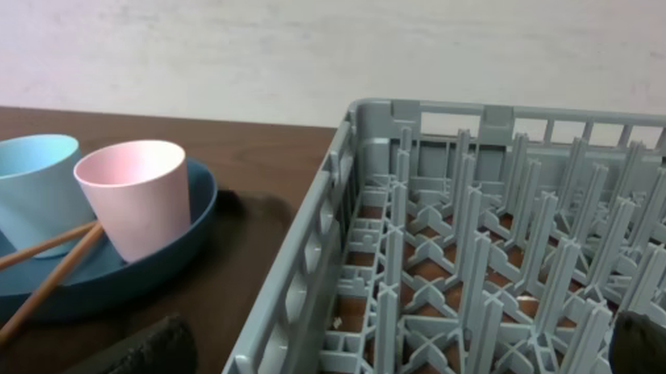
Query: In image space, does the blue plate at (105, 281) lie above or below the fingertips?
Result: The blue plate at (105, 281) appears above the fingertips in the picture.
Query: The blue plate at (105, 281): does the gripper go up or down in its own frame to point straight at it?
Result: It's down in the gripper's frame.
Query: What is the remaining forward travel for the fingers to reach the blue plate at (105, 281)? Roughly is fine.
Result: 16 cm more.
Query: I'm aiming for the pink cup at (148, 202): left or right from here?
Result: left
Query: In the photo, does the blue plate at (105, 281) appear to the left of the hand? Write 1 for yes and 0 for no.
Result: 1
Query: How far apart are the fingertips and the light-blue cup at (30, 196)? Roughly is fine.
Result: Something like 35 cm.
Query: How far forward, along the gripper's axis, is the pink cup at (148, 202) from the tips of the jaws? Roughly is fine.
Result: The pink cup at (148, 202) is 20 cm ahead.
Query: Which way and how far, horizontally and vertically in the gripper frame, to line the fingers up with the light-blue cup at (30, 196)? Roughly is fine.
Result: It's 27 cm left and 6 cm down.
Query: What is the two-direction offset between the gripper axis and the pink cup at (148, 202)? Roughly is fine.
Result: Go 18 cm left and 6 cm down.
